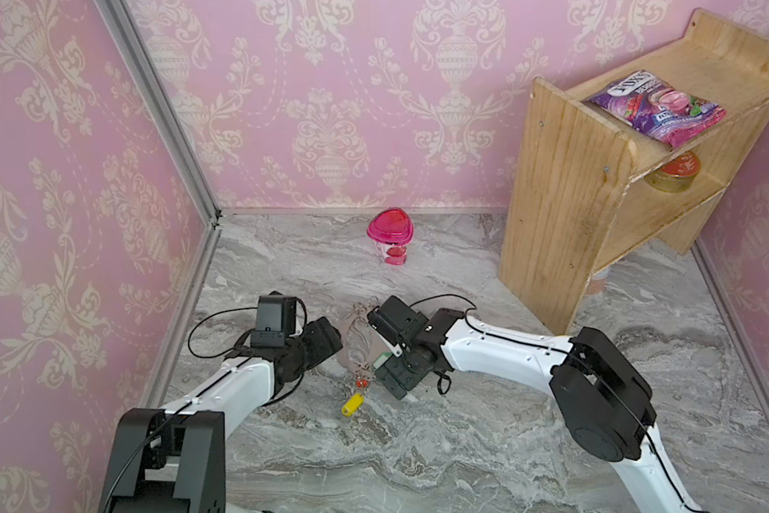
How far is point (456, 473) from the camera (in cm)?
83.9
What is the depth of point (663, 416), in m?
0.902
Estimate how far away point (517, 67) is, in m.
0.987
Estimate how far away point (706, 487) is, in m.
0.822
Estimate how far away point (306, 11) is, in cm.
90.7
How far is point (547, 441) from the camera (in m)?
0.873
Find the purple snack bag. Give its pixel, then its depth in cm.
(649, 105), 73.1 cm
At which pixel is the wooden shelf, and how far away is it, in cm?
(586, 195), 75.4 cm
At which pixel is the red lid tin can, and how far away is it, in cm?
(677, 176), 94.9 cm
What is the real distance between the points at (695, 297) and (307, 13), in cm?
96.8
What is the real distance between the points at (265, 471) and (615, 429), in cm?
59.1
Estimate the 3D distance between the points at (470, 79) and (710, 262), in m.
0.721
